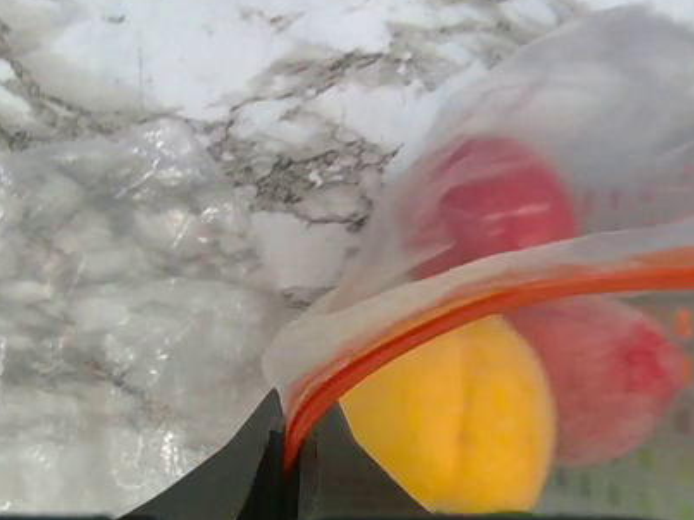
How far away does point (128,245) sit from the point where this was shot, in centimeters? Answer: 33.1 centimeters
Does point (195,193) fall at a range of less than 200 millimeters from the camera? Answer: No
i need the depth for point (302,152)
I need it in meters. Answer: 0.371 meters
